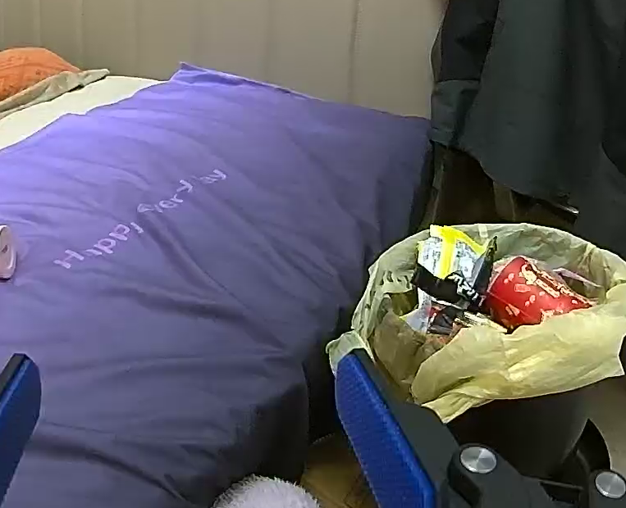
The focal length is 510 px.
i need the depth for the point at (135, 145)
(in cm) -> 70.8cm.
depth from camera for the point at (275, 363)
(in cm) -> 37.2cm.
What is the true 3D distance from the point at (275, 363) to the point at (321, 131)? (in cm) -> 49.4cm.
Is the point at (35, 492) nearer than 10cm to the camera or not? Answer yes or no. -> No.
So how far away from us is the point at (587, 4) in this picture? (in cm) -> 59.3cm.
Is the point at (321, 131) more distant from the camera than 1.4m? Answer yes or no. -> No.
